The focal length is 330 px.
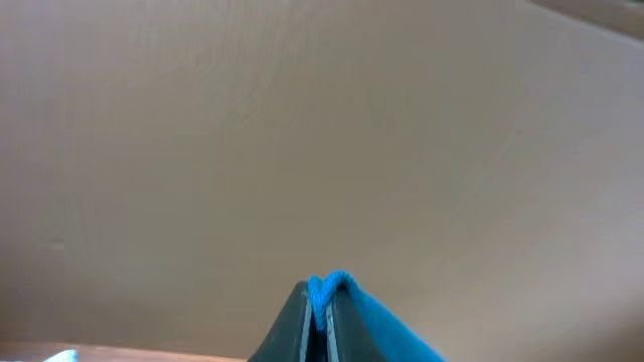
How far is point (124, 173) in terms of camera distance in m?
0.482

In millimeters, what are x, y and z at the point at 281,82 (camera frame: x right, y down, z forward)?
(-55, -131, 432)

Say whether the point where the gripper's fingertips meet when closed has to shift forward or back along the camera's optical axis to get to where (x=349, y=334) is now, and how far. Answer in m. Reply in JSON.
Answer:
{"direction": "back", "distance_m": 0.032}

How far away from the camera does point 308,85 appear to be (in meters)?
0.436

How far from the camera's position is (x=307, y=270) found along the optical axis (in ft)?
1.953

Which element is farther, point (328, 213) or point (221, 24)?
point (328, 213)

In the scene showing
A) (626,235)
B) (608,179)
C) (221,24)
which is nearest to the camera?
(221,24)

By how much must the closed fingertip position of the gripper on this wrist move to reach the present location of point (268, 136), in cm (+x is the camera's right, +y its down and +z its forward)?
(-7.7, -9.9, 37.3)

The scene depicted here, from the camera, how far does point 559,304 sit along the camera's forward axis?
2.253ft

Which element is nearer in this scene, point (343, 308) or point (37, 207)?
point (343, 308)

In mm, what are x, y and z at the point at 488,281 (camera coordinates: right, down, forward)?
(326, 196, 638)

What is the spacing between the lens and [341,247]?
0.575m

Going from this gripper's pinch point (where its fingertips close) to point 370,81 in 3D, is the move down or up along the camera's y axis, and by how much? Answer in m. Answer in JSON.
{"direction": "up", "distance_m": 0.168}

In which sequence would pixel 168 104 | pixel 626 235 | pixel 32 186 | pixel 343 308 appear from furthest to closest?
pixel 626 235, pixel 32 186, pixel 168 104, pixel 343 308

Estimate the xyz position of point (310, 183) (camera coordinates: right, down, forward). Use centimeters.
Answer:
(-1.9, 0.3, 50.9)

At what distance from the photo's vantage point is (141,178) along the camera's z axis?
0.488 metres

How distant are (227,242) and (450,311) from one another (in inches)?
18.60

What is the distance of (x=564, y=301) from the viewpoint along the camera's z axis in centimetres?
68.2

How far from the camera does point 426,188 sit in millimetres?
525

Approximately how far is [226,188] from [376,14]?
32.2 centimetres

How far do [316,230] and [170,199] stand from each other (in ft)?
0.782

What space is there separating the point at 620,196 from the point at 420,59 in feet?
1.471

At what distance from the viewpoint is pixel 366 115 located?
46.0 cm

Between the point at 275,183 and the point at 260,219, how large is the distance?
0.073m

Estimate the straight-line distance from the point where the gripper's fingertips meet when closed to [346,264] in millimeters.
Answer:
515

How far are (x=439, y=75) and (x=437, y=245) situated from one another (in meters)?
0.302

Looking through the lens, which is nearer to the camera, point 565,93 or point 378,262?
point 565,93
